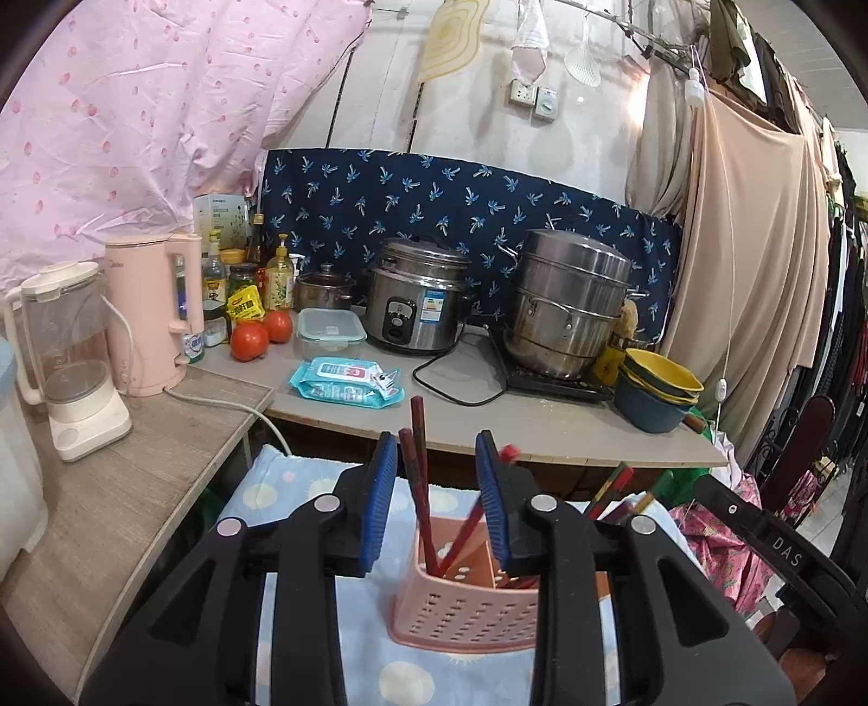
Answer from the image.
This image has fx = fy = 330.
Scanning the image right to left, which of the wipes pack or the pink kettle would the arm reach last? the pink kettle
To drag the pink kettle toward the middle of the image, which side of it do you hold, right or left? right
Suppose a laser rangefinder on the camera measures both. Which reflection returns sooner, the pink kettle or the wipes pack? the pink kettle
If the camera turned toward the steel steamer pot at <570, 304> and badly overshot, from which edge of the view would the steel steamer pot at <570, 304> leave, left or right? left
